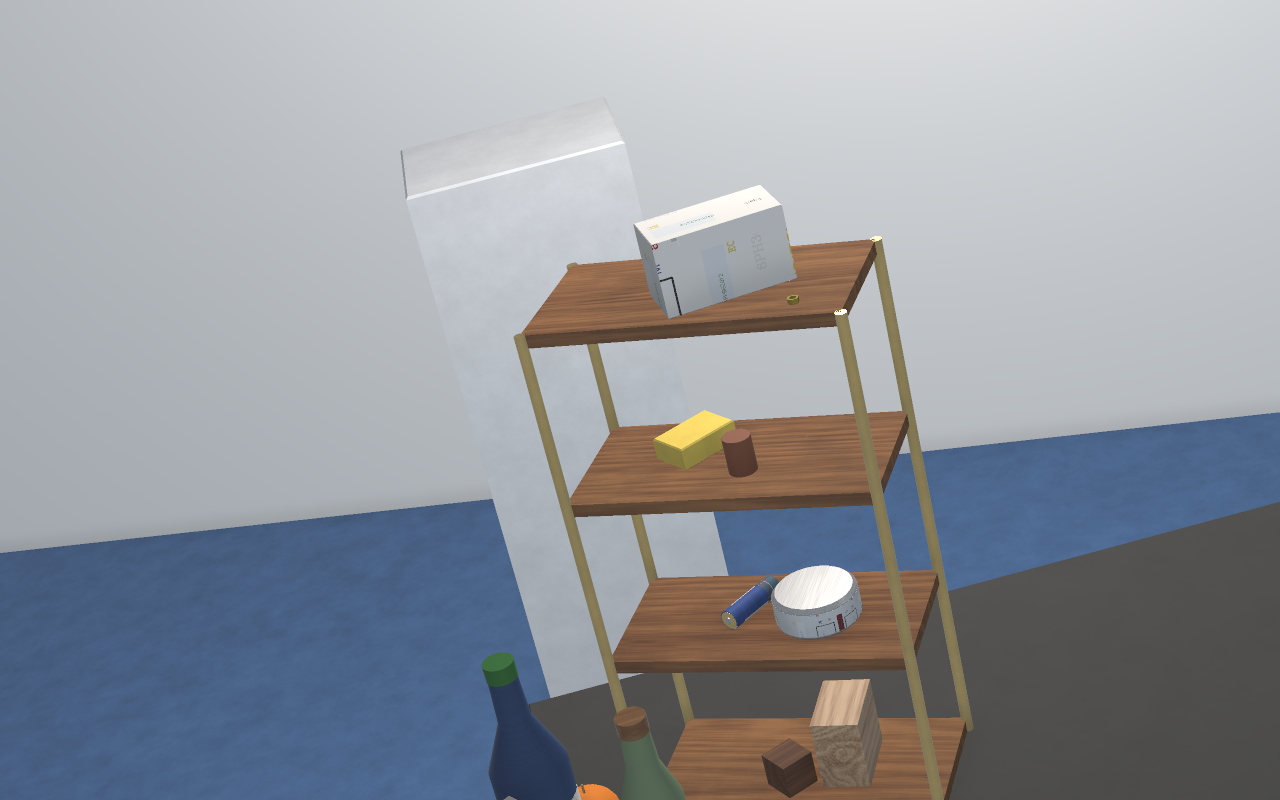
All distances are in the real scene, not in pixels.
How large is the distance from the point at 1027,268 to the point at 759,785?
2.24 metres

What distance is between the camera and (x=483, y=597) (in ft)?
14.14

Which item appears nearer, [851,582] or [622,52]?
[851,582]

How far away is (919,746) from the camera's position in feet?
7.09

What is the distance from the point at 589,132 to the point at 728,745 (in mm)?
1471

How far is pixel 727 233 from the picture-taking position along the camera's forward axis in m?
1.88

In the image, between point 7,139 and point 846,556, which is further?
point 7,139

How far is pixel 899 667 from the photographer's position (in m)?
1.99

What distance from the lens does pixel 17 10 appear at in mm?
4330

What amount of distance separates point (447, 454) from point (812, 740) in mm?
2525

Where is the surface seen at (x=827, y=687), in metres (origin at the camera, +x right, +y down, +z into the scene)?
(0.190, 0.291, 2.157)

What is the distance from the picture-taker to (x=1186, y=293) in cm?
417.8

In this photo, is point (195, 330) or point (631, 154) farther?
point (195, 330)

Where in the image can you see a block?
[789,768]

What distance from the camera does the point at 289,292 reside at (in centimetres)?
453.0

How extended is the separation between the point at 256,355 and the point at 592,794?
2652mm

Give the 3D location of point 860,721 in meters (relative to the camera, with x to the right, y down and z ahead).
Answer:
(0.217, 0.317, 2.101)

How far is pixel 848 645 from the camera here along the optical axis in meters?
2.03
